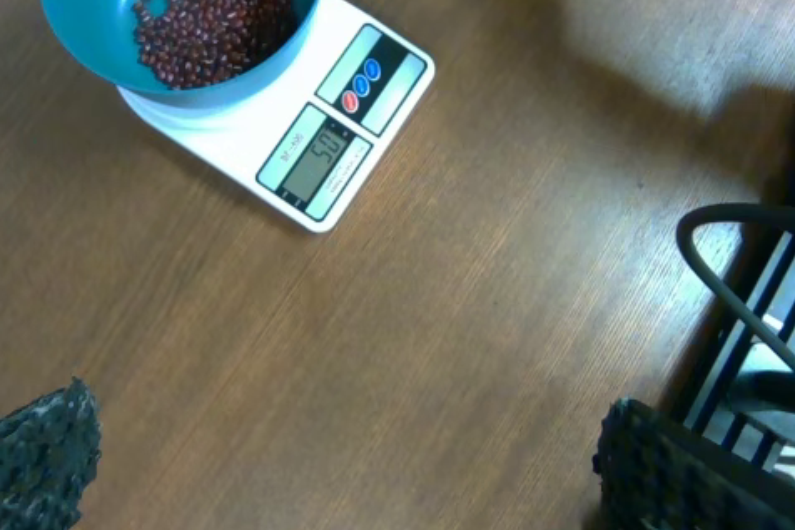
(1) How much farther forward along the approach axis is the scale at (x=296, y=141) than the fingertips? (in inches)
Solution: 11.7 inches
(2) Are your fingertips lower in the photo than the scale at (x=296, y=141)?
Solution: Yes
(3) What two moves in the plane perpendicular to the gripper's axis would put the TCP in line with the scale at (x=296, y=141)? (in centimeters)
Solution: Left: 4.3 centimeters; down: 3.8 centimeters
